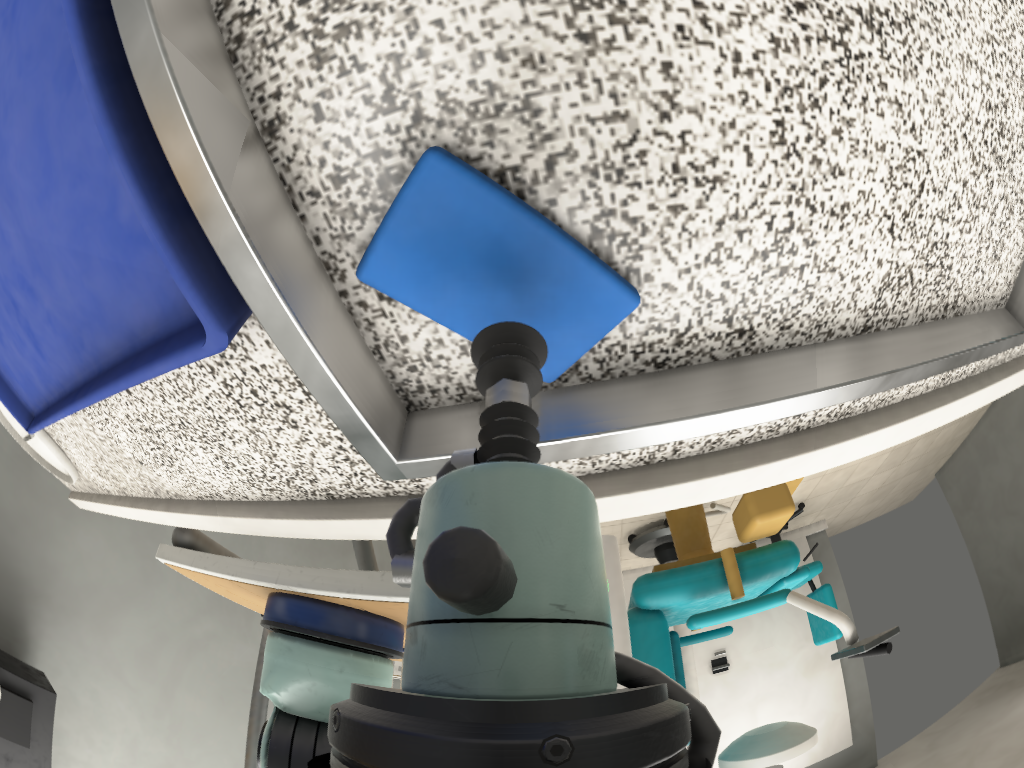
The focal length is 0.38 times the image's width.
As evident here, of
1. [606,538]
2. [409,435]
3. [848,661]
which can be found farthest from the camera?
[848,661]

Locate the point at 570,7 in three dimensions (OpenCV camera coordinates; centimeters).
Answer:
(1.8, -11.6, 7.8)

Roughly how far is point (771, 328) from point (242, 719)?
1701mm

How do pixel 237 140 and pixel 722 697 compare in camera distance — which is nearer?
pixel 237 140

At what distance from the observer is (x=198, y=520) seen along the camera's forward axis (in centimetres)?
31.5

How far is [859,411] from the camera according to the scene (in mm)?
216

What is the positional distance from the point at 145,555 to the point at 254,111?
1276 mm

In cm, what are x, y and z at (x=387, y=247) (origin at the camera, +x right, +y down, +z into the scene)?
(-4.5, -4.9, 12.8)

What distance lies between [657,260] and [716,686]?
3.625m

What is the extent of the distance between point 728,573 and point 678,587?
17.7 centimetres

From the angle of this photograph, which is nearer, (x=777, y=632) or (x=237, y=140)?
(x=237, y=140)

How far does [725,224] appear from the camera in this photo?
13.0 centimetres

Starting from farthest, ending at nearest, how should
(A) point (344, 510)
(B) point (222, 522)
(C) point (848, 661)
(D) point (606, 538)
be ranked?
1. (C) point (848, 661)
2. (D) point (606, 538)
3. (B) point (222, 522)
4. (A) point (344, 510)

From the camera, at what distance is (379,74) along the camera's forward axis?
0.093 metres

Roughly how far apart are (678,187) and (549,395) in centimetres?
11.5

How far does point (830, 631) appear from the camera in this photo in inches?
66.61

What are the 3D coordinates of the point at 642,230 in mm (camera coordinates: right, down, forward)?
(50, -59, 135)

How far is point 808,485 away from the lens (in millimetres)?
2232

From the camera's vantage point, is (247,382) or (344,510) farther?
(344,510)

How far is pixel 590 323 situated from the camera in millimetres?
153

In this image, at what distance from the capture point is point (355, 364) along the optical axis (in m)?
0.162

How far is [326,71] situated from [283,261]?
7.0 cm

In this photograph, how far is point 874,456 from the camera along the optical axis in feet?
6.708
